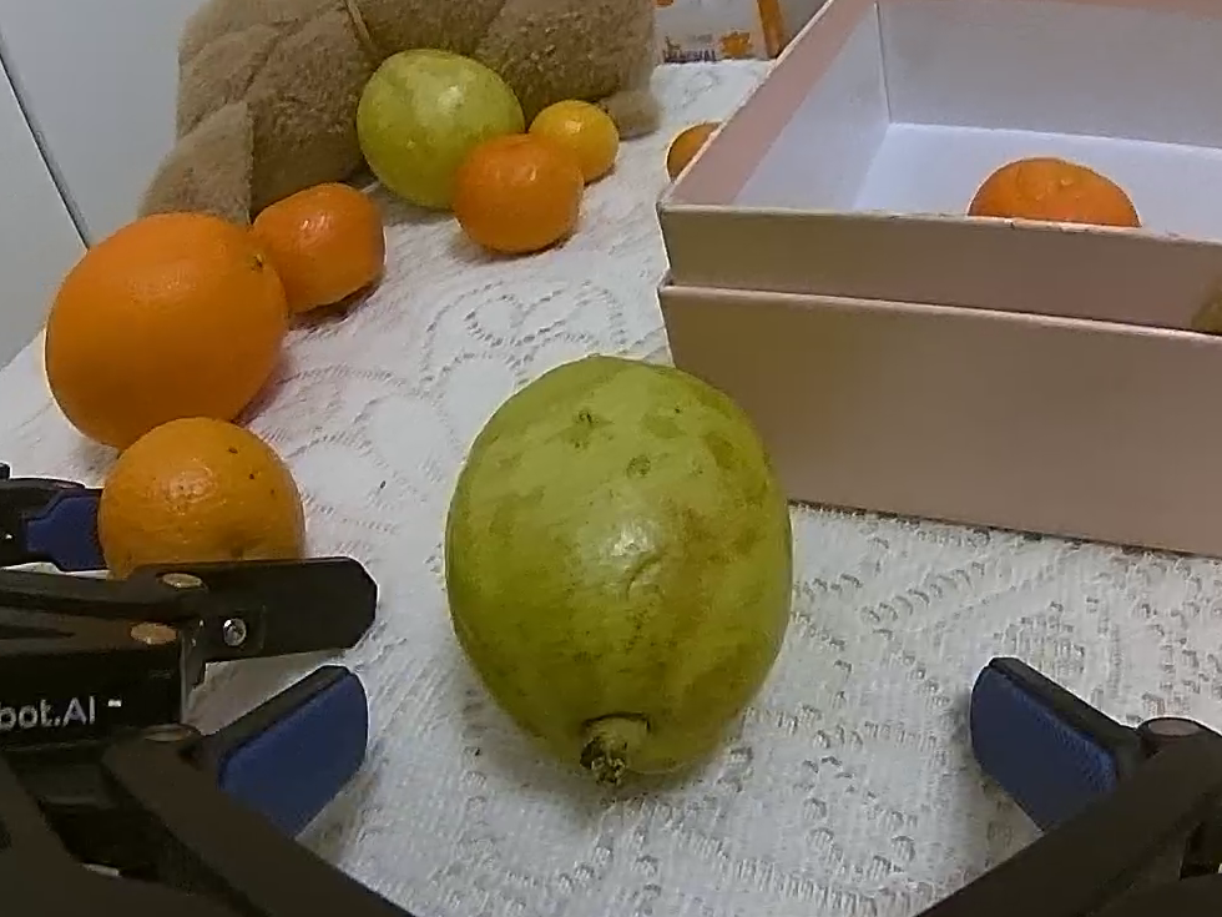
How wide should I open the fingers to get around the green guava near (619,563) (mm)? 55 mm wide.
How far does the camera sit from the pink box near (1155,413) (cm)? That's 14 cm.
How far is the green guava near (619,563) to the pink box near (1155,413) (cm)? The distance is about 9 cm.
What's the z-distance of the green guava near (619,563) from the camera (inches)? Estimated at 5 in.
